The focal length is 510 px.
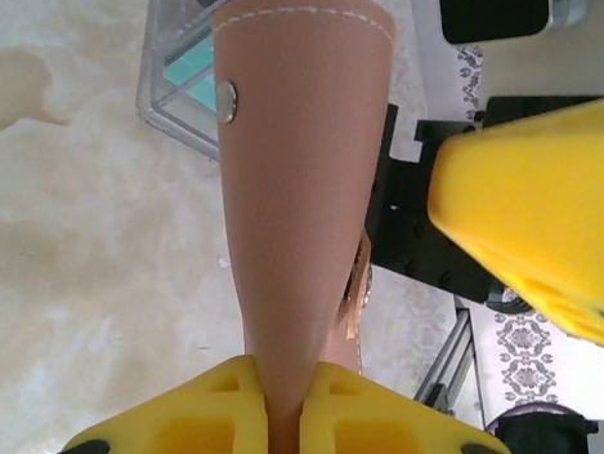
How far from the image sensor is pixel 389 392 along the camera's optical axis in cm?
8.0

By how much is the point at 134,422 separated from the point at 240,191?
0.119 ft

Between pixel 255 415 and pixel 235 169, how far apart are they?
0.037m

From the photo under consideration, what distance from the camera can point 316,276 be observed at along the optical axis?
0.081 m

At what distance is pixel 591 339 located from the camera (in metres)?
0.116

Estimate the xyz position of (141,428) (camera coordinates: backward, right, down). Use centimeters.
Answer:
(-6.7, -2.1, 2.7)

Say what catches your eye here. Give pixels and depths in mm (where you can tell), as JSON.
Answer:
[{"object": "clear plastic tray", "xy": [179, 58]}, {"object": "leather", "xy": [302, 148], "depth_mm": 76}]

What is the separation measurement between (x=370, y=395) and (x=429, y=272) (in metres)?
0.112

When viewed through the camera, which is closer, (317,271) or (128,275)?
(317,271)

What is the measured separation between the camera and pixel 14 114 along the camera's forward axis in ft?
0.530

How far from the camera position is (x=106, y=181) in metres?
0.193

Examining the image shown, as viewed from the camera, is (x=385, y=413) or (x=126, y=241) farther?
(x=126, y=241)

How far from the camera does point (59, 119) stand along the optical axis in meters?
0.177

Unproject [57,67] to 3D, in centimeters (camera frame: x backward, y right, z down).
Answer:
(-17.7, -8.9, -5.8)

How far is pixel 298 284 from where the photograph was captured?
0.263ft

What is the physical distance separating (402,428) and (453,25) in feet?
0.447

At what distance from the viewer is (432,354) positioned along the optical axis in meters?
0.577

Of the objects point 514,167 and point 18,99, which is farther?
point 18,99
